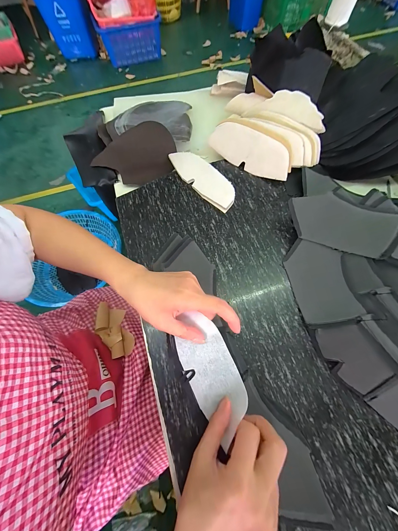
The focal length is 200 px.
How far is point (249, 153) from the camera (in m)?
0.366
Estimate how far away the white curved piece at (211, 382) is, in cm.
23.8
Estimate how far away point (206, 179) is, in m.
0.369
